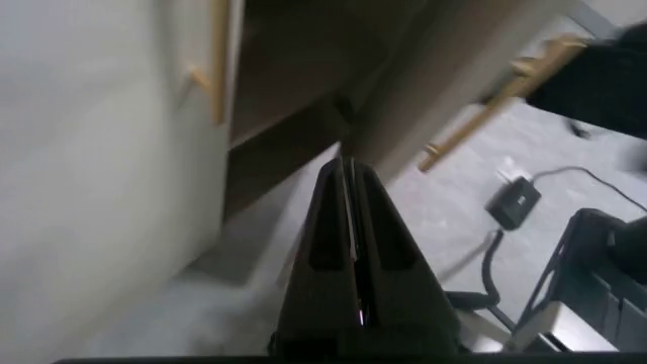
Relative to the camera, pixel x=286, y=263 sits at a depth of 76.5 cm.
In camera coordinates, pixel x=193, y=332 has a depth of 64.4 cm.
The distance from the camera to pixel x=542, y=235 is 106.5 cm.
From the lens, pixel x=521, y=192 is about 105.8 cm away.
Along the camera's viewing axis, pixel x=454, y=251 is 91.0 cm out.
